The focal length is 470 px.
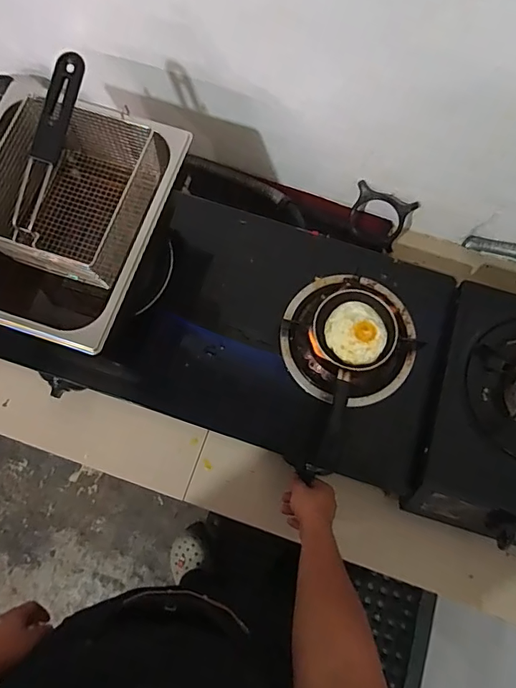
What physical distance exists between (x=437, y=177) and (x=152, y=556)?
3.826 ft

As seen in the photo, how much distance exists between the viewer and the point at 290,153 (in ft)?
2.733

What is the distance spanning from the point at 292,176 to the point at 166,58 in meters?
0.283

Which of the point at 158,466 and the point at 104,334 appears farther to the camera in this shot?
the point at 158,466

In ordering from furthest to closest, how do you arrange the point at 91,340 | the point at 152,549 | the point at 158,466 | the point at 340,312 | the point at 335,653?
the point at 152,549, the point at 158,466, the point at 340,312, the point at 91,340, the point at 335,653

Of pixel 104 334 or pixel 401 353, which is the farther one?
pixel 401 353

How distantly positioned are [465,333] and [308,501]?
1.157 feet

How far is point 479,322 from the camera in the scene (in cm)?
73.3

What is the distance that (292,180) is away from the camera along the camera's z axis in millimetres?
869

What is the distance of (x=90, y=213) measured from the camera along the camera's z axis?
76.8cm

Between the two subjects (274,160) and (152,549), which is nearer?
(274,160)

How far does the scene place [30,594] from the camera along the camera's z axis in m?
1.250

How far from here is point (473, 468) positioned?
704mm

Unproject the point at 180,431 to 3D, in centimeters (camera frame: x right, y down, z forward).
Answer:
(-13.2, 14.8, 79.5)

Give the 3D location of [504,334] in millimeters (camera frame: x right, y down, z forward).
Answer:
(392, -15, 746)

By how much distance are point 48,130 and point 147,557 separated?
1.121 metres

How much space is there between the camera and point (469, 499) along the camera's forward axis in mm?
702

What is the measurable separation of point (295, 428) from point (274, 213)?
400 millimetres

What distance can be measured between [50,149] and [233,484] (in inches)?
21.48

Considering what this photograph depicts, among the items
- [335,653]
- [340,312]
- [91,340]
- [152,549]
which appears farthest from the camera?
[152,549]

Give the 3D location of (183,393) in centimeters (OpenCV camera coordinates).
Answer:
(-11.6, 7.6, 72.5)

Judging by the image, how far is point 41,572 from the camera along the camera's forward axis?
1.272 m

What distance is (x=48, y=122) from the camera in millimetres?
548
